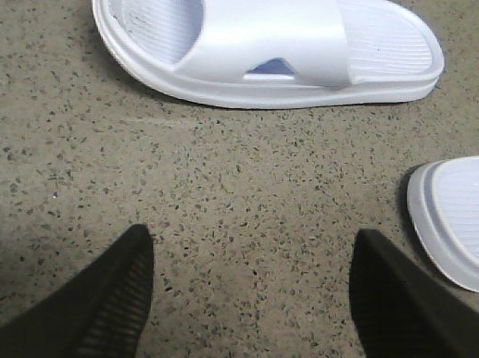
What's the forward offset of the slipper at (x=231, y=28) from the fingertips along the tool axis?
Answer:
The slipper at (x=231, y=28): 0.129 m.
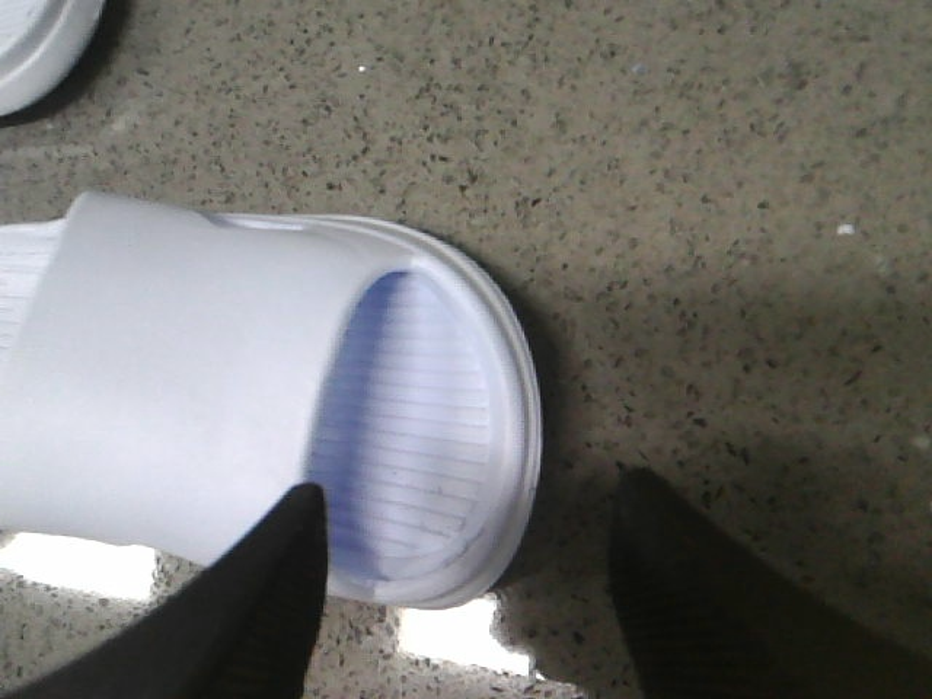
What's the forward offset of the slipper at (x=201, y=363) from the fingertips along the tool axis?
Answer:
The slipper at (x=201, y=363): 0.055 m.
